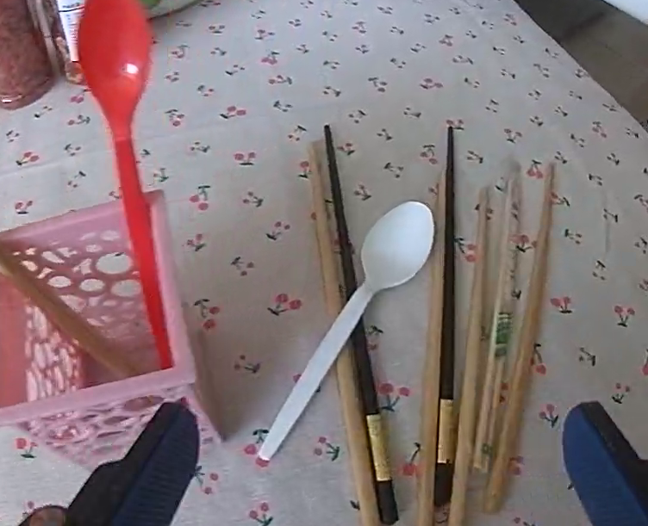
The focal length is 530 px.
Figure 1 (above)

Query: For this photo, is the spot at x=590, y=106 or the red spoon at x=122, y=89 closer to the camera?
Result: the red spoon at x=122, y=89
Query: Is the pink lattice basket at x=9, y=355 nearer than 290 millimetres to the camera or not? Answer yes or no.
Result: yes
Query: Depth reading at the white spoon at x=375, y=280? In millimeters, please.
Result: 282 millimetres
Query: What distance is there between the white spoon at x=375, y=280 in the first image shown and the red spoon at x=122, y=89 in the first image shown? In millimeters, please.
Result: 166 millimetres
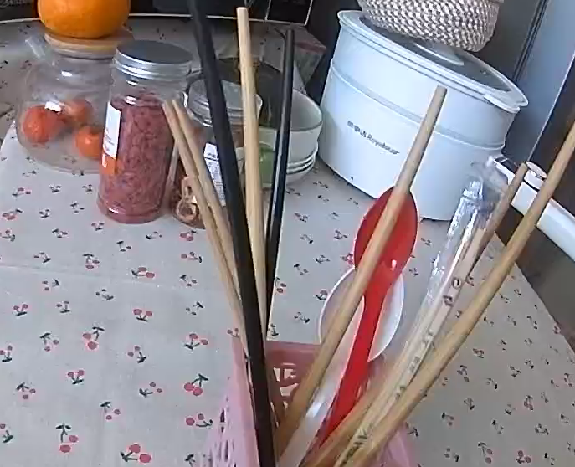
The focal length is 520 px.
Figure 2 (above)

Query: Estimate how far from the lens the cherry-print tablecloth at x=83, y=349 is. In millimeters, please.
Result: 305 millimetres
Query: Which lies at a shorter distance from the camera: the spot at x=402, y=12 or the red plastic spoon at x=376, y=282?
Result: the red plastic spoon at x=376, y=282
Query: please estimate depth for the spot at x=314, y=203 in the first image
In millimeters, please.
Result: 317 millimetres
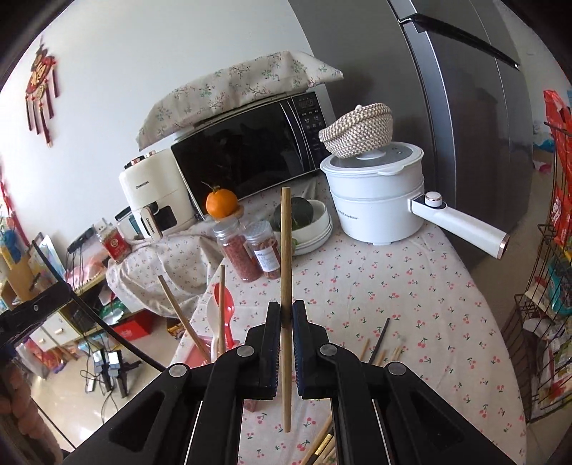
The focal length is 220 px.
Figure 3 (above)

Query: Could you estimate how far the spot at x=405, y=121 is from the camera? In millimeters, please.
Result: 465 millimetres
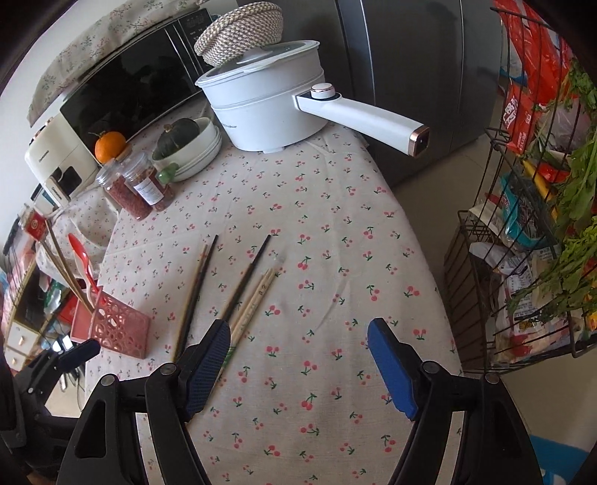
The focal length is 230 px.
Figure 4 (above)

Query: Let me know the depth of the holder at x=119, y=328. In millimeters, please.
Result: 222 millimetres
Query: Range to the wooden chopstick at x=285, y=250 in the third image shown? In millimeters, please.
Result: 139 millimetres
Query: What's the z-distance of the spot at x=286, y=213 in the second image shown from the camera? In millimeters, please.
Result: 511 millimetres
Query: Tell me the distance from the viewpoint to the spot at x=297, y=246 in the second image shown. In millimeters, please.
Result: 474 millimetres
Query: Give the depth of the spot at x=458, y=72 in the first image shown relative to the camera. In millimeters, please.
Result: 395 millimetres
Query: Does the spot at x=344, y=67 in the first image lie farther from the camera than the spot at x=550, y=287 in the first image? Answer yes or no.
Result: yes
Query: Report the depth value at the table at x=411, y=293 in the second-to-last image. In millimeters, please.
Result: 334 millimetres
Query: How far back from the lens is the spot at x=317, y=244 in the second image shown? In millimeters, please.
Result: 487 millimetres
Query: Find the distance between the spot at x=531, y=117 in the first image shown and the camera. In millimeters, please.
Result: 373 millimetres
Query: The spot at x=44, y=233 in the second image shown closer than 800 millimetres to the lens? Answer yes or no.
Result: yes
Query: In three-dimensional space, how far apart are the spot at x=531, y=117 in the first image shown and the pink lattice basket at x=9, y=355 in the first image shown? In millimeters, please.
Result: 372 millimetres
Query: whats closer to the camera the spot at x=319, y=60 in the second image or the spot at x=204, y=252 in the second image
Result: the spot at x=204, y=252 in the second image
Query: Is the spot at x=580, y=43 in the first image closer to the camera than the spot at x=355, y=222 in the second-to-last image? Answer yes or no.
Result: no
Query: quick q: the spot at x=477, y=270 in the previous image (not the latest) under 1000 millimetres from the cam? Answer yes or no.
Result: yes
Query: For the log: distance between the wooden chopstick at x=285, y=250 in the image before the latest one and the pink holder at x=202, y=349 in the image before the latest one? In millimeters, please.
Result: 220 millimetres
